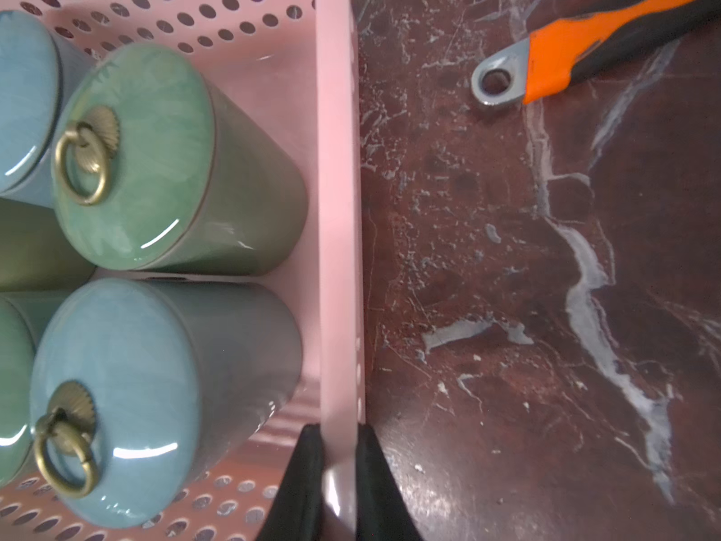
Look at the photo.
Depth reading at the spot at pixel (320, 437)? Roughly is fine. around 9 cm
Work out how far the spot at pixel (671, 117) is from the camera's viewpoint. Roughly is fine. around 14 cm
For this image, is the orange-handled wrench at pixel (589, 46) less than 7.5 cm away from the camera? no
